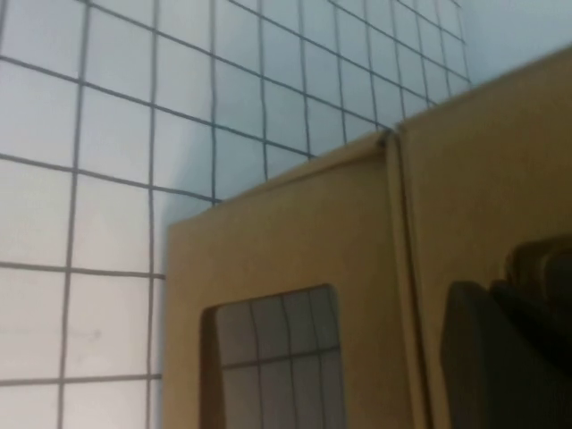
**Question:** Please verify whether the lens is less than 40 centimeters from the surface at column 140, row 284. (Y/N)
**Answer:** Y

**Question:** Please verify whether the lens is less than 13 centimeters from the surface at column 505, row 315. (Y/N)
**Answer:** Y

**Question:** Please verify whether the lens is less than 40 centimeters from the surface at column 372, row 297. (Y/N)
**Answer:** Y

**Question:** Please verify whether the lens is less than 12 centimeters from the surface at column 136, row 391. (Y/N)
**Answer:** N

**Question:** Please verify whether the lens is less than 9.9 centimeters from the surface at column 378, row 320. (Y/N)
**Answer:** N

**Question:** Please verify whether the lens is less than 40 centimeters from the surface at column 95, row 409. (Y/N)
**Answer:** Y

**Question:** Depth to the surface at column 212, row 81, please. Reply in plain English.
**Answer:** Close to 34.4 centimeters.

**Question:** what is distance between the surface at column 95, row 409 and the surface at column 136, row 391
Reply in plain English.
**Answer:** Somewhere around 2.1 centimeters.

